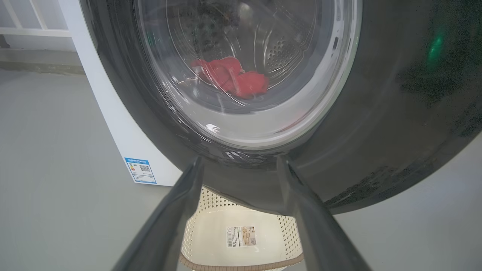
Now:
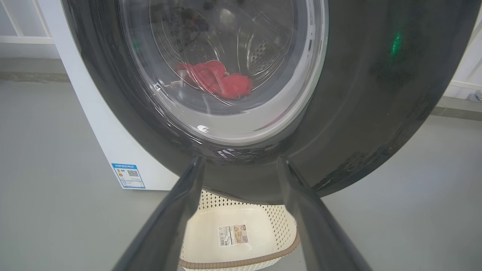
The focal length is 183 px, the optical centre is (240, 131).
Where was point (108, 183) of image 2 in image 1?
[121, 176]
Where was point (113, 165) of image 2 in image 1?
[125, 159]
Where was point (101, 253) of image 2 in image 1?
[111, 245]
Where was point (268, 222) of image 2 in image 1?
[278, 226]
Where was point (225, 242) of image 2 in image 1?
[233, 243]
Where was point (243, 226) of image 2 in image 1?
[252, 227]
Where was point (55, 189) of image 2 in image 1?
[70, 178]
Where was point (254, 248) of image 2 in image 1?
[262, 251]
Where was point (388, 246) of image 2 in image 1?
[404, 260]
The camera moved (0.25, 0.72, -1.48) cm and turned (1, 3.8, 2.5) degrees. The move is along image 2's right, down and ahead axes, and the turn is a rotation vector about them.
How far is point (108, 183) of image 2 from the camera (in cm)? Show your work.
Match in image 1: (121, 176)
Lens distortion: small
With the camera's turn undone = (121, 176) rotated by (-1, -3.8, -2.5) degrees = (105, 187)
Parallax in y = 187 - 183 = 4 px, too small to triangulate
Depth ≈ 56.6 cm
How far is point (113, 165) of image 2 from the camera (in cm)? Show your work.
Match in image 1: (125, 159)
Lens distortion: small
With the camera's turn undone = (125, 159) rotated by (-1, -3.8, -2.5) degrees = (108, 169)
Parallax in x = 108 - 113 = -5 px, too small to triangulate
Depth ≈ 48.1 cm
